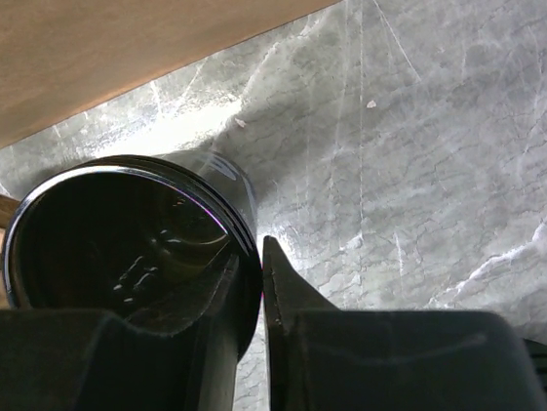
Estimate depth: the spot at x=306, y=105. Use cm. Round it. 22 centimetres
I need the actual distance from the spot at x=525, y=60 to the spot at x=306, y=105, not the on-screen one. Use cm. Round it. 12 centimetres
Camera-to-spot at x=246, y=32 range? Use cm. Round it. 20 centimetres
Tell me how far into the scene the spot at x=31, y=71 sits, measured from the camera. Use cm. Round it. 15 centimetres
